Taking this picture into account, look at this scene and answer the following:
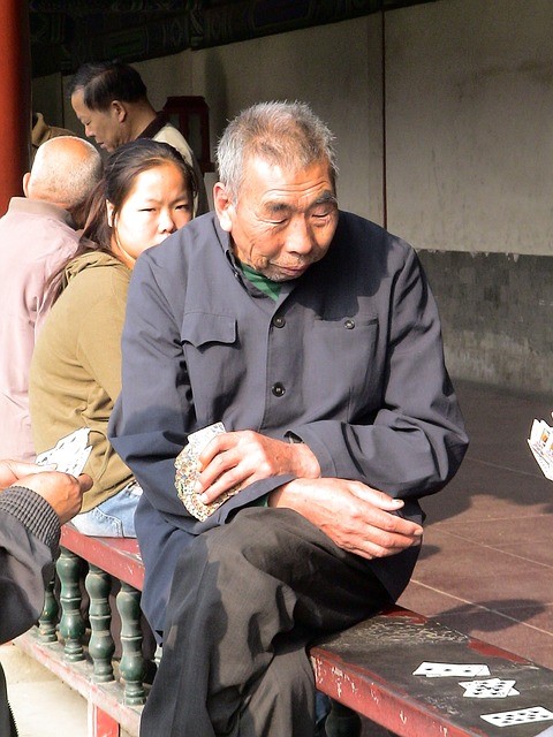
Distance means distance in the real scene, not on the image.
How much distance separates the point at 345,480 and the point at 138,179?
2.00m

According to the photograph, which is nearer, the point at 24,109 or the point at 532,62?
the point at 24,109

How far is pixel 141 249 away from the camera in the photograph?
643cm

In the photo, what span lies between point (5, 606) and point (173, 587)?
3.07 ft

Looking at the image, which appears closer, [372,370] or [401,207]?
[372,370]

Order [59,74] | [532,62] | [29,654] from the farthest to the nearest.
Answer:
[59,74], [532,62], [29,654]

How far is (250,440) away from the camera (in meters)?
4.60

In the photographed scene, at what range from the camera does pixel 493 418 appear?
1452cm

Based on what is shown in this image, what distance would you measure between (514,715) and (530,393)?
39.7 feet

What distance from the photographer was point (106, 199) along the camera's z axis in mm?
6540

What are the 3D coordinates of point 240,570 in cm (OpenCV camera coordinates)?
(-7, 36, 425)

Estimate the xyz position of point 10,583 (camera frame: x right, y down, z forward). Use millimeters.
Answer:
(-399, 323, 3541)

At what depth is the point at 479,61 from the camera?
16405 millimetres

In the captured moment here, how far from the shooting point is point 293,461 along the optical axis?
15.3 feet

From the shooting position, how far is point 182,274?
5.02 meters

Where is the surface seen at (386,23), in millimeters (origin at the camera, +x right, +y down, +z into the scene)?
(848, -2659, 18157)

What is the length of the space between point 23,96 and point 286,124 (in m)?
5.02

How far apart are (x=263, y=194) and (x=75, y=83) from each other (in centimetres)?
575

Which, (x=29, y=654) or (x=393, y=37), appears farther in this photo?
(x=393, y=37)

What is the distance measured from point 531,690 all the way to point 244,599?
0.55m

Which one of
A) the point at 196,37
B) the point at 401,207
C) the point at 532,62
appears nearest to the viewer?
the point at 532,62

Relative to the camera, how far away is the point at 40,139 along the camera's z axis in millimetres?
11772

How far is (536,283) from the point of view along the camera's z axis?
1580 centimetres
